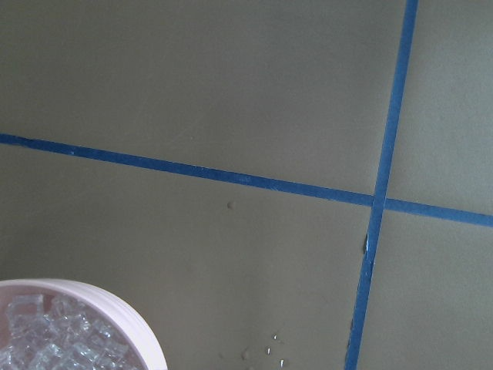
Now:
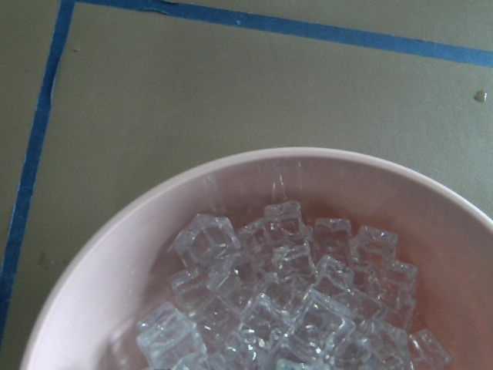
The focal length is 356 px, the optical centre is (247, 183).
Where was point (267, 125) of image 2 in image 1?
[89, 224]
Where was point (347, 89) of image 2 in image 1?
[142, 200]
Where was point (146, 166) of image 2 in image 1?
[12, 250]
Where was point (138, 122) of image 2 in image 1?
[7, 221]
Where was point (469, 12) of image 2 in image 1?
[229, 144]
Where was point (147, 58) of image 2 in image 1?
[13, 177]
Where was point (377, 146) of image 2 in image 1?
[161, 240]
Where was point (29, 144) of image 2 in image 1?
out of view
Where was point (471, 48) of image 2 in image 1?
[229, 171]
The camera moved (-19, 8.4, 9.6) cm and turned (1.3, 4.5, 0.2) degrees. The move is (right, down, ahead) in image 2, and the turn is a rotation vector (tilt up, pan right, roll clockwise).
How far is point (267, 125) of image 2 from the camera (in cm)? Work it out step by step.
Same point in image 1: (89, 224)
Lens distortion: small
Without the rotation = (89, 224) rotated by (-1.3, -4.5, -0.2) degrees = (54, 235)
Parallax in x = 54 - 267 = -213 px
Pixels from centre = 54 - 247 = -193 px
Depth = (focal length * move right - pixels from centre * move ahead) / parallax = (356 * (-19) - (-193) * 9.6) / (-213) = (-6764 - (-1852.8)) / (-213) = -4911.2 / (-213) = 23.1 cm
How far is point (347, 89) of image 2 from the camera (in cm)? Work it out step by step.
Same point in image 1: (142, 200)
Lens distortion: small
Without the rotation = (142, 200) rotated by (-1.3, -4.5, -0.2) degrees = (111, 209)
Parallax in x = 111 - 347 = -236 px
Pixels from centre = 111 - 247 = -136 px
Depth = (focal length * move right - pixels from centre * move ahead) / parallax = (356 * (-19) - (-136) * 9.6) / (-236) = (-6764 - (-1305.6)) / (-236) = -5458.4 / (-236) = 23.1 cm
